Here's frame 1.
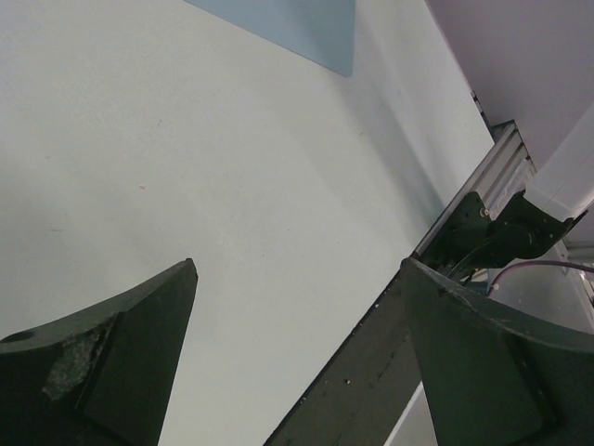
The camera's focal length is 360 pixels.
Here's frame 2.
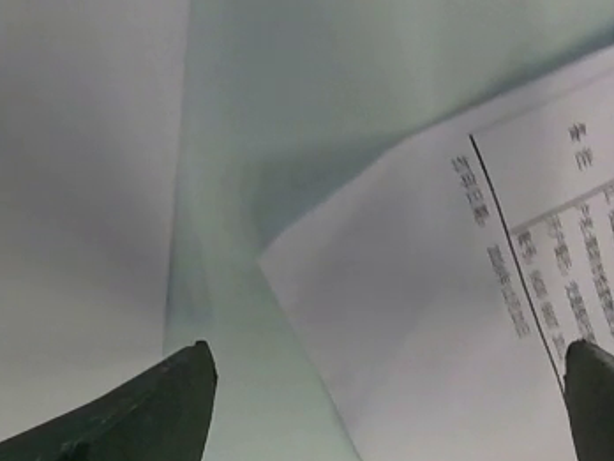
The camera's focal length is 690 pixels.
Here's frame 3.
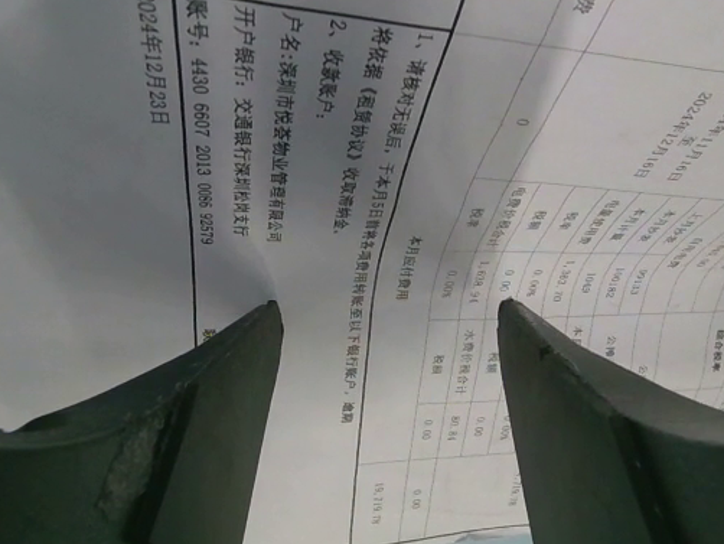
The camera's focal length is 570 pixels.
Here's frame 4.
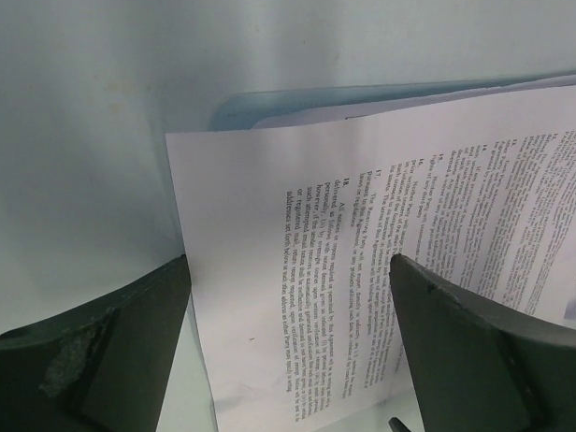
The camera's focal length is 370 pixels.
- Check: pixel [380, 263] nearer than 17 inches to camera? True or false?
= true
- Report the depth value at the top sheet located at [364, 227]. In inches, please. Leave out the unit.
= 7.0
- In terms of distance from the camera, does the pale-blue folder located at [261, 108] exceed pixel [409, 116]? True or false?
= false
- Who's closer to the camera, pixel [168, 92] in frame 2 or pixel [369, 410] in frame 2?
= pixel [168, 92] in frame 2
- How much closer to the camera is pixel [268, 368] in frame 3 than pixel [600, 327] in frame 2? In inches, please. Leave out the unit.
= 1.0
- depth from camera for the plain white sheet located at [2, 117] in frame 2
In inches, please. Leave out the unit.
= 5.6
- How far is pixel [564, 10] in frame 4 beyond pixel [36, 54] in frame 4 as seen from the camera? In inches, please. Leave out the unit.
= 2.7
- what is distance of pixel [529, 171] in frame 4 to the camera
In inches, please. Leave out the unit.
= 8.3
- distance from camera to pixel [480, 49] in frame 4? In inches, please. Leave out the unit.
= 6.3
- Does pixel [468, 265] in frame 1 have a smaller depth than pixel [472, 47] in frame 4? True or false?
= false
